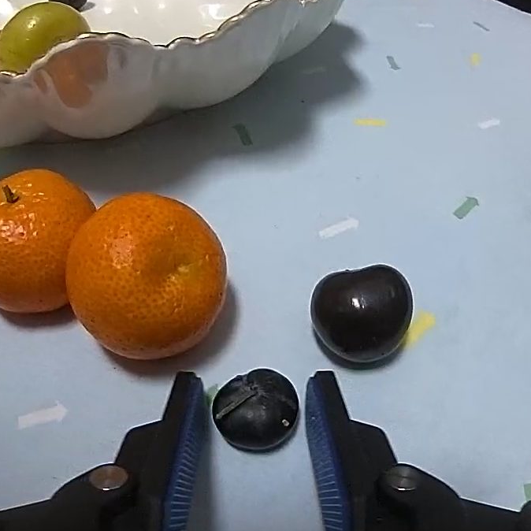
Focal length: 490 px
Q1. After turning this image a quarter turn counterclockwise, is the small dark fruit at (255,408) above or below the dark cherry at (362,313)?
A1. below

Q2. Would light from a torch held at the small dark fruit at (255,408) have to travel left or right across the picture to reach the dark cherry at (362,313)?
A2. right

